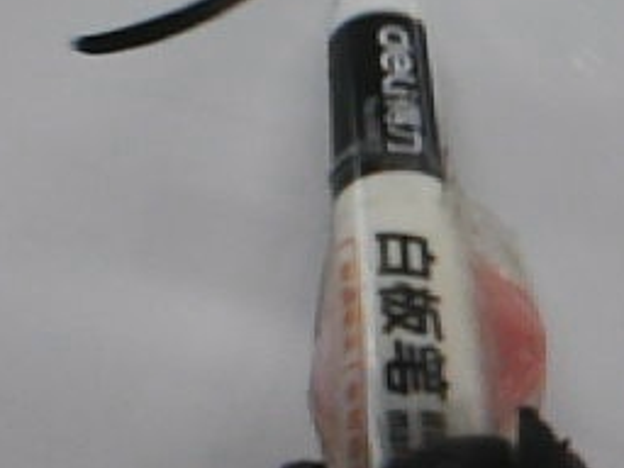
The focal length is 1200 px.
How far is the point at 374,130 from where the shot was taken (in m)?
0.186

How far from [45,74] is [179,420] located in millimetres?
69

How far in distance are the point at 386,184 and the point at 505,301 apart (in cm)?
3.5

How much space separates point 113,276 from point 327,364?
0.207 feet

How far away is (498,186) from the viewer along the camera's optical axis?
198mm

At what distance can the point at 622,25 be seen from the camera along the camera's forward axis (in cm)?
19.5

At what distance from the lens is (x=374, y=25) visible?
201 millimetres

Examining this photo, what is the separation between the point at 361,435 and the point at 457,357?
0.057 feet

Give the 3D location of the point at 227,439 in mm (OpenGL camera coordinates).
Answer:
(-16, -39, -231)

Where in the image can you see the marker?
[379,230]

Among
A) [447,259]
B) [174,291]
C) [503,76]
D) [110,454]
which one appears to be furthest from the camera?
[110,454]

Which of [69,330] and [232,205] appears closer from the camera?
[232,205]

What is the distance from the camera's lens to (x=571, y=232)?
19.0cm

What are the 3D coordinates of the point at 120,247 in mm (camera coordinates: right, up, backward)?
(-35, -2, -223)

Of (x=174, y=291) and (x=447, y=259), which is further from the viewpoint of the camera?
(x=174, y=291)

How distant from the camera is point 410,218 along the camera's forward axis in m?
0.175

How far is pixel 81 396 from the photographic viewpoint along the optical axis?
0.239 metres

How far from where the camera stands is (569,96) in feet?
0.640
